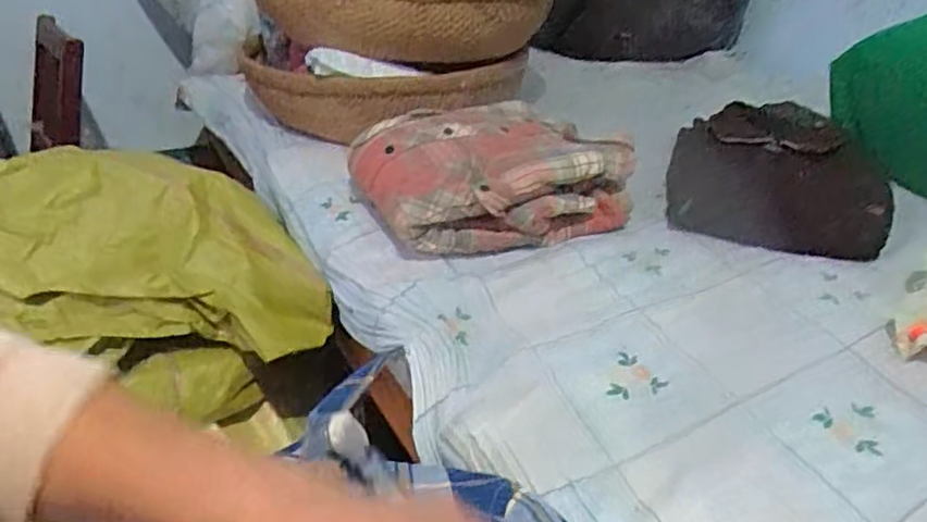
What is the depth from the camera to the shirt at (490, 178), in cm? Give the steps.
Edge pixels: (352, 187), (634, 158)
Actual size across the view ≈ 35.8 cm
Size in the image = √((634 - 352)² + (187 - 158)²) = 283 px
Focal length ≈ 690 px
Depth = focal length · actual size / size in the image = 690 · 35.8 / 283 = 87.3 cm
